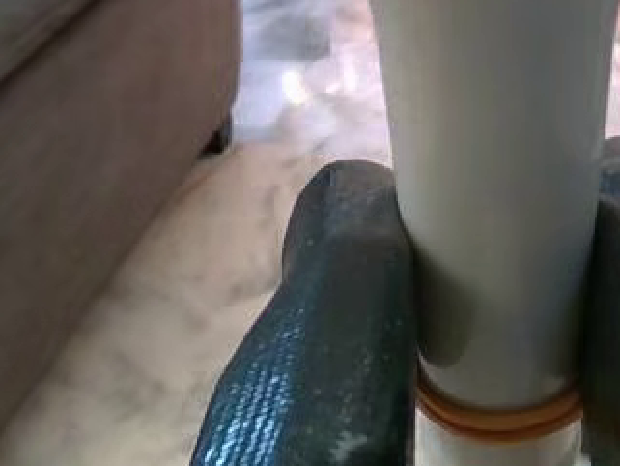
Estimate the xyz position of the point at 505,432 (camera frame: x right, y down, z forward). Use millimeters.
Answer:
(22, 23, 90)

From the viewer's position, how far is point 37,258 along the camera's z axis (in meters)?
0.96

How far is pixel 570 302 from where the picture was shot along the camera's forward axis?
0.270 ft

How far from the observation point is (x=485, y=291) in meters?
0.08

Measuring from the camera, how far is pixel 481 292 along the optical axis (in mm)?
78

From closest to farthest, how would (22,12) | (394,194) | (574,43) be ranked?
(574,43) < (394,194) < (22,12)

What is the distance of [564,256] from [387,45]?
2.8 centimetres

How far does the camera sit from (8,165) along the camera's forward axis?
35.69 inches

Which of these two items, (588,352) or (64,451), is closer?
(588,352)

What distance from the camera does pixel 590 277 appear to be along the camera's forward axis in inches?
3.29

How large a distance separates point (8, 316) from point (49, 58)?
28.9cm

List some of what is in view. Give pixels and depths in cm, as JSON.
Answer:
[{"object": "cream broom handle", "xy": [489, 76], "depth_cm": 6.3}]

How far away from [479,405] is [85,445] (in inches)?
41.09

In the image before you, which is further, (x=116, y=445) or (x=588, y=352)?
(x=116, y=445)

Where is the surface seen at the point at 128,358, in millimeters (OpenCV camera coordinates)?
(-245, 170, 1163)

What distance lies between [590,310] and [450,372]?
0.02m

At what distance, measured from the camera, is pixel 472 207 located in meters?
0.07

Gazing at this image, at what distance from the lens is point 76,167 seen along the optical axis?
98.9 cm
